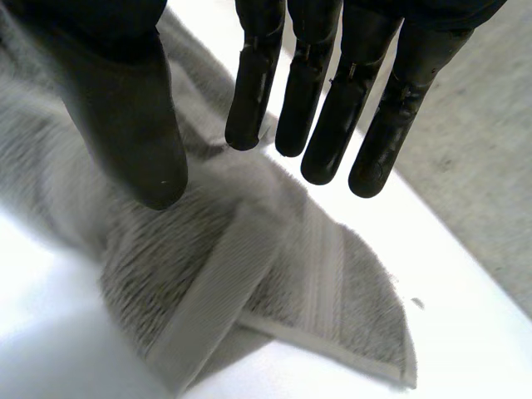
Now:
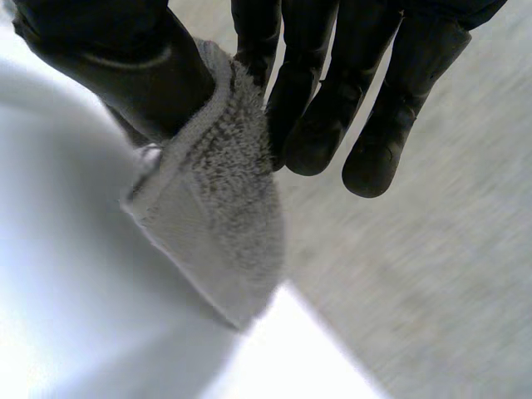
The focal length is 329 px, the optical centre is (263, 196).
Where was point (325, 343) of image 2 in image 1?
[461, 257]
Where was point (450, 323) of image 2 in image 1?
out of view
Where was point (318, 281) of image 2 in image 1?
[456, 193]
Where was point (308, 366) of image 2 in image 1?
[449, 273]
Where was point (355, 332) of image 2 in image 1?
[498, 249]
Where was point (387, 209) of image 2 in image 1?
out of view
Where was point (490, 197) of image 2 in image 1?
out of view
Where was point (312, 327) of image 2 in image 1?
[447, 239]
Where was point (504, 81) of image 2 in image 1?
out of view
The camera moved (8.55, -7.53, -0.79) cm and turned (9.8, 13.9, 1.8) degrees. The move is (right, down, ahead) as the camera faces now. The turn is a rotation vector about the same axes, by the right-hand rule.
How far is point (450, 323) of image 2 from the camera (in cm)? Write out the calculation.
In image 1: out of view, so can't triangulate
Estimated depth ≈ 53.8 cm
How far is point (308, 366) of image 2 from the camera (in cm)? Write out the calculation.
In image 1: (449, 273)
Lens distortion: small
Corrected for the turn = (449, 273) rotated by (-9.8, -13.9, -1.8) degrees = (364, 320)
Disparity in x = 364 - 308 = 56 px
Pixels from centre = 364 - 263 = 101 px
Depth = (focal length * move right - pixels from centre * move ahead) / disparity = (329 * 8.55 - 101 * (-0.79)) / 56 = (2812.95 - (-79.79)) / 56 = 2892.74 / 56 = 51.7 cm
